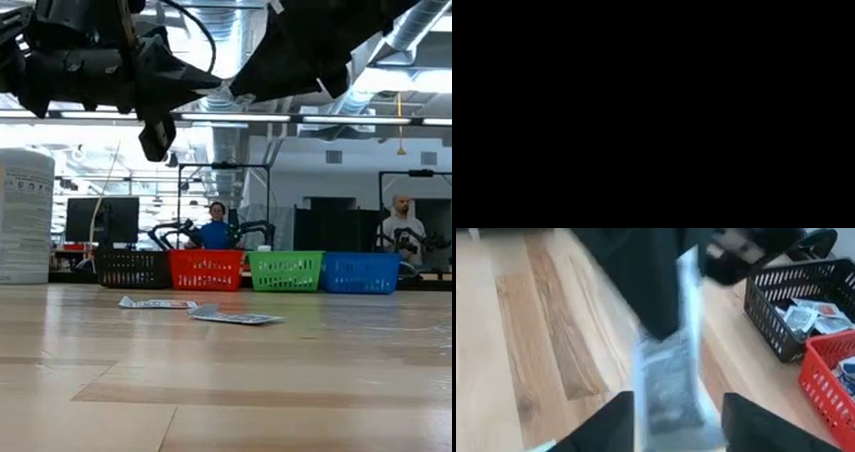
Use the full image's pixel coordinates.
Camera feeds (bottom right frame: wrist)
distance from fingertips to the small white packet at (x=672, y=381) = 8 mm
